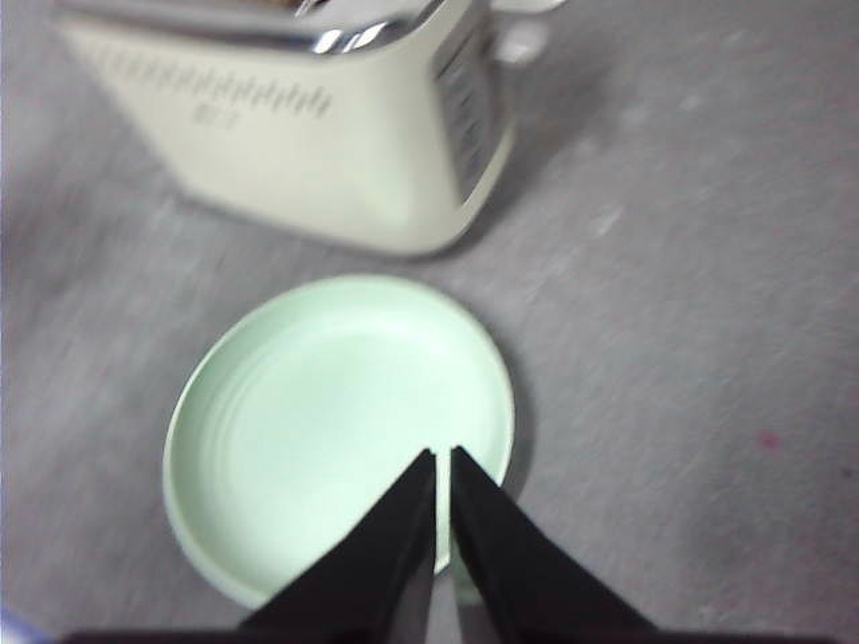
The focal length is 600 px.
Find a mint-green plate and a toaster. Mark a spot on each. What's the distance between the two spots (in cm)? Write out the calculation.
Mint-green plate: at (350, 374), depth ≈ 37.9 cm
Toaster: at (350, 121), depth ≈ 30.7 cm
Gap in the image plane ≈ 13.6 cm
Depth gap = 37.9 - 30.7 = 7.2 cm
Distance = sqrt(gap in the image plane^2 + depth gap^2) = sqrt(13.6^2 + 7.2^2) = 15.4 cm
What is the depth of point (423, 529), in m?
0.094
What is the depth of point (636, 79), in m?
0.481
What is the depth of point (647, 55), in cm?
49.3
